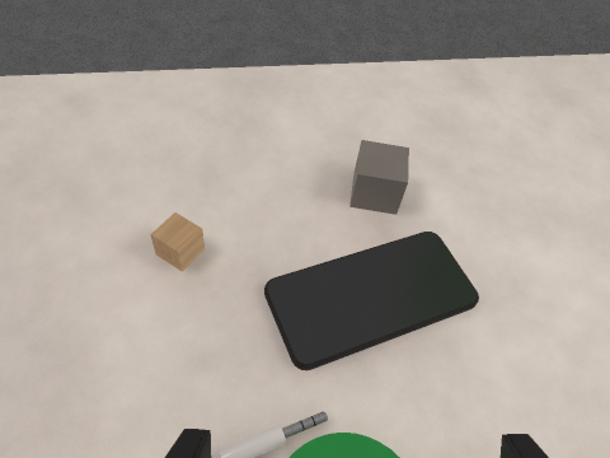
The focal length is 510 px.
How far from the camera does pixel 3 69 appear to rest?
154.3 cm

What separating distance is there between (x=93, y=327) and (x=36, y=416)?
63mm

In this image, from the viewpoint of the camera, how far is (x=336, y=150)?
1.581ft

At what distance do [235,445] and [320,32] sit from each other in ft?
5.653

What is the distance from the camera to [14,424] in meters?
0.314

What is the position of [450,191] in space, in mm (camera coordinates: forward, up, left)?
(463, 34, -133)

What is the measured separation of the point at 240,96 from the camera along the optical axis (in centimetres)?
51.8

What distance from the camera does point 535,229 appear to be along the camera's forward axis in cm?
44.4

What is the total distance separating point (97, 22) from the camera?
5.674 feet

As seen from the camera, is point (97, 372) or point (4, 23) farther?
point (4, 23)

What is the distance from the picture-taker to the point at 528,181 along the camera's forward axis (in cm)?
47.9

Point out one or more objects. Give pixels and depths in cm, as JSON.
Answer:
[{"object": "plug", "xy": [270, 438], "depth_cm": 30.9}, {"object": "phone", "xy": [367, 298], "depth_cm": 37.8}, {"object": "cube", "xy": [380, 177], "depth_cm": 40.9}, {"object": "block", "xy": [178, 241], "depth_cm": 37.3}]

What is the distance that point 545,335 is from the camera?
0.381 meters

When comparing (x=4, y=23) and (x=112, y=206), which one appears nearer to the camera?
(x=112, y=206)

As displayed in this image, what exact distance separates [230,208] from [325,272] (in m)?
0.102

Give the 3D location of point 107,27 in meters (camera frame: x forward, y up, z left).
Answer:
(1.717, 0.669, 0.655)

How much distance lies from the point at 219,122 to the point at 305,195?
4.68 inches
